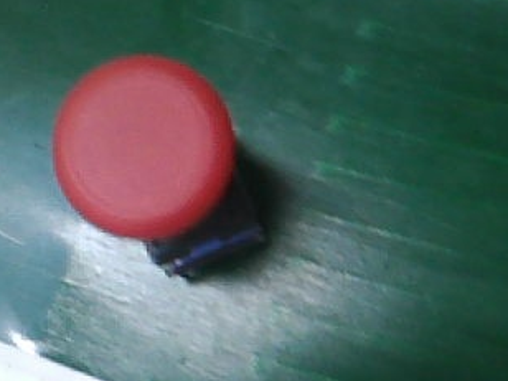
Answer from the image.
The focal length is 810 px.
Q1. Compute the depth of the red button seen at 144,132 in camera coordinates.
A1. 16 cm

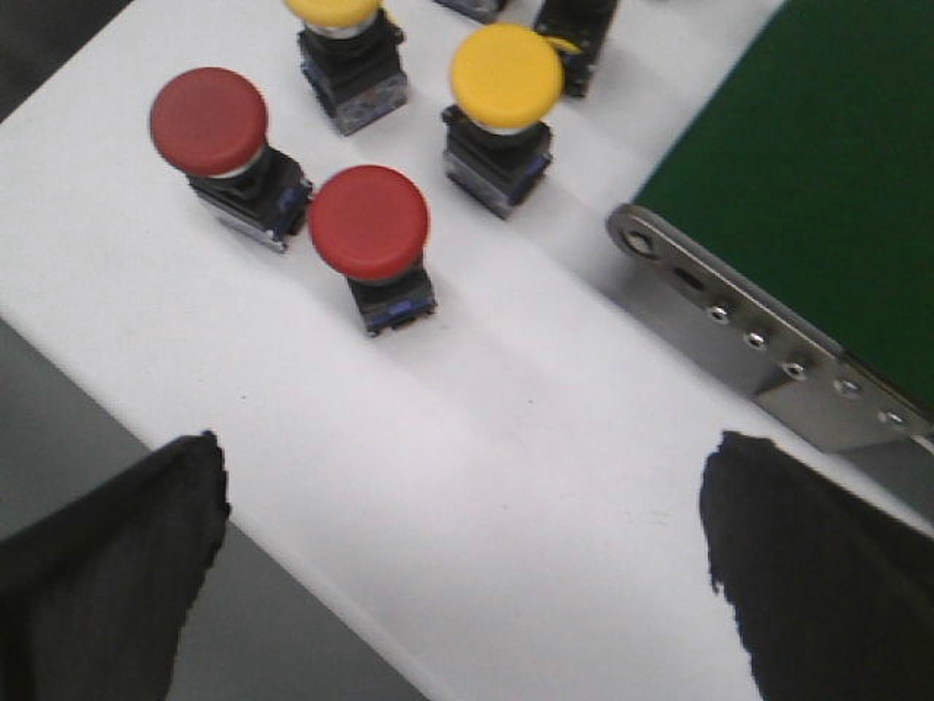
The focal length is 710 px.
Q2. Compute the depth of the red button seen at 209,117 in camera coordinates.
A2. 23 cm

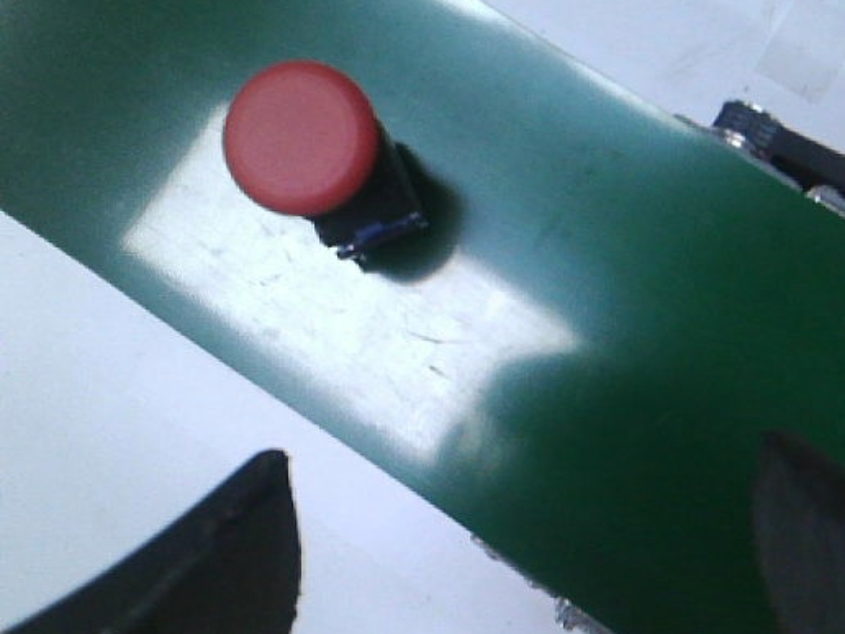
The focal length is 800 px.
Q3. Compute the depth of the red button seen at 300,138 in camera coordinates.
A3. 18 cm

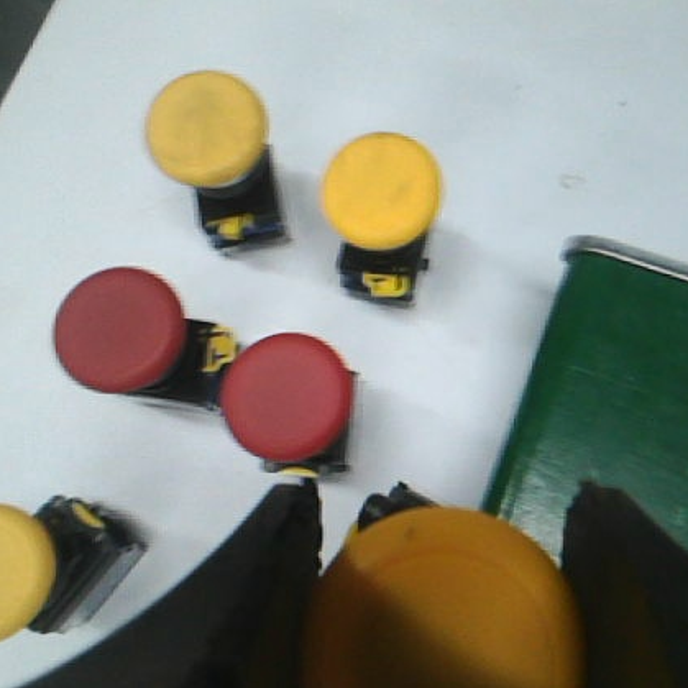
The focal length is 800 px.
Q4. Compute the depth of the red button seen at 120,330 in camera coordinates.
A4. 24 cm

